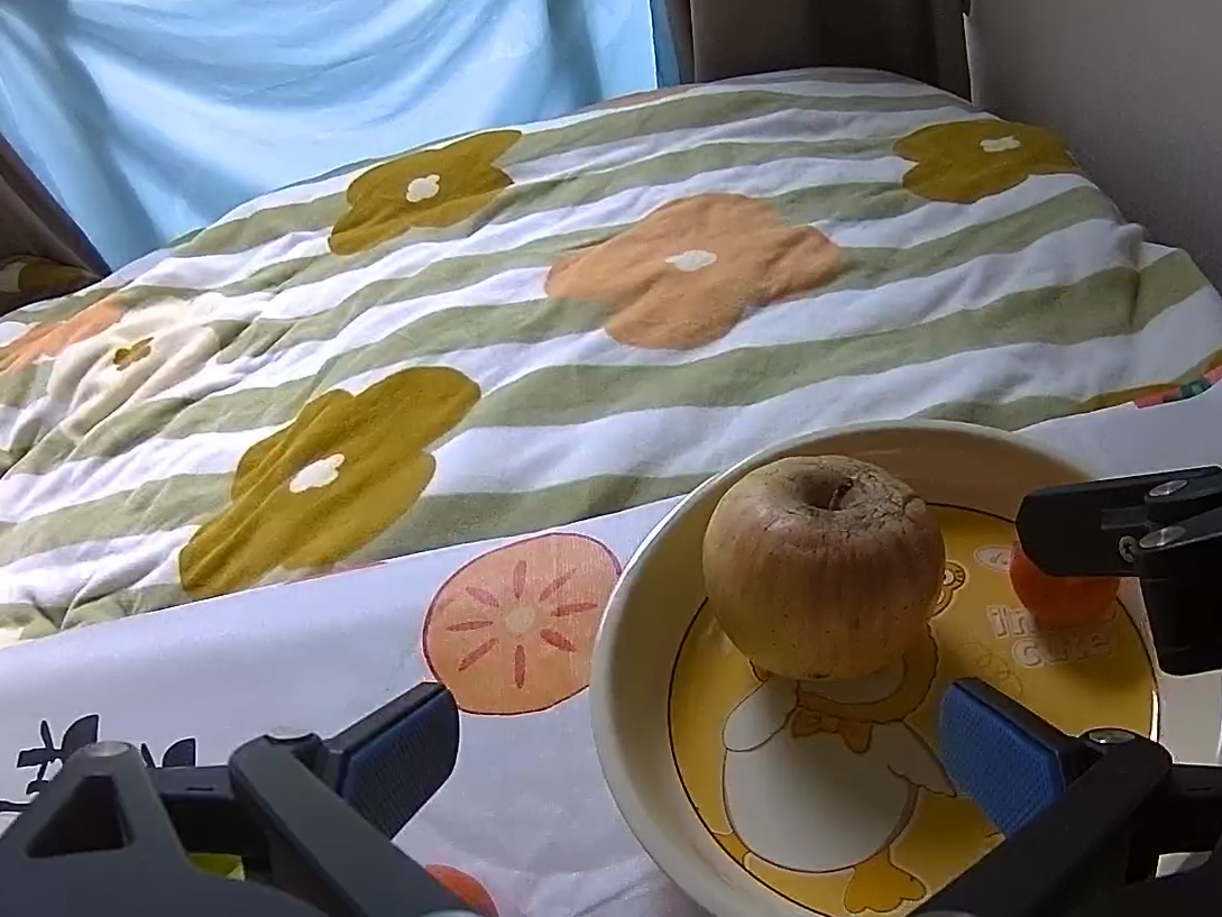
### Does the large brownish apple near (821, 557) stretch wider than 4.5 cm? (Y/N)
Y

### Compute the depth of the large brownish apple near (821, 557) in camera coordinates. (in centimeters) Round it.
23

